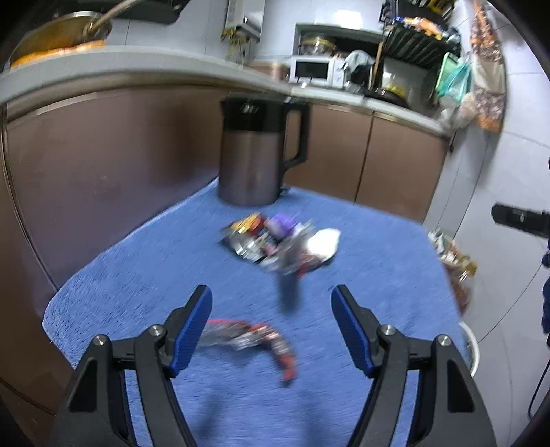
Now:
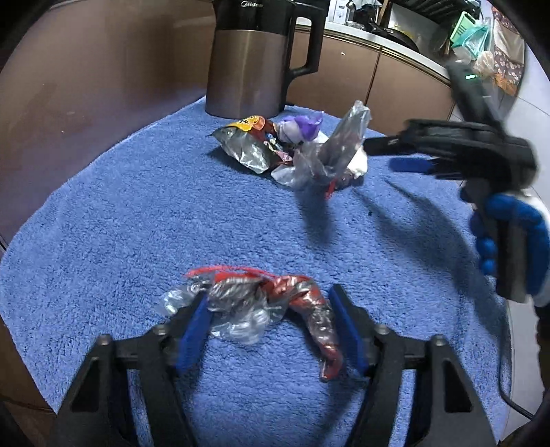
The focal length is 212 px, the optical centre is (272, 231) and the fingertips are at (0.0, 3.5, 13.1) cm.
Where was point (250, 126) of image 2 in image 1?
[248, 226]
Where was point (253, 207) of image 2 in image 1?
[247, 286]
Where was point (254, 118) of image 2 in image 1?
[251, 219]
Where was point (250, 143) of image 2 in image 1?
[247, 240]
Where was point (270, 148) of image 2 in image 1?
[261, 242]
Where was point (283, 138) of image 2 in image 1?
[272, 233]
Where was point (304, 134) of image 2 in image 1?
[285, 233]
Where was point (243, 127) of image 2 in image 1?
[243, 227]
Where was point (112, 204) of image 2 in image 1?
[152, 274]
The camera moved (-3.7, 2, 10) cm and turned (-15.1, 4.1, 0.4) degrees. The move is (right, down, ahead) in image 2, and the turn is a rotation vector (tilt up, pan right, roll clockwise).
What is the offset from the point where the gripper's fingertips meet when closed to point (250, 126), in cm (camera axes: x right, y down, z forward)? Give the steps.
Match in image 1: (248, 226)
Lens distortion: too large to triangulate
Depth by eye ~ 20.3 cm
Right of the camera ~ -2.3 cm
Down from the camera ~ -11.2 cm
Offset = (right, down, depth) - fingertips = (-2.3, -11.2, 20.3) - (0.0, 3.5, 13.1) = (-2.3, -14.7, 7.2) cm
Between the fingers? no
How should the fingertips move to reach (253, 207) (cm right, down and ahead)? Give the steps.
Match in image 1: (247, 286)
Lens distortion: too large to triangulate
Depth by eye ~ 17.8 cm
Right of the camera = (x - centre x) * depth / focal length = (253 - 272) * 17.8 / 212 = -1.6 cm
Down from the camera = (y - centre y) * depth / focal length = (207 - 231) * 17.8 / 212 = -2.0 cm
Offset = (right, down, depth) - fingertips = (-1.6, -2.0, 17.8) - (0.0, 3.5, 13.1) = (-1.6, -5.5, 4.7) cm
Between the fingers? no
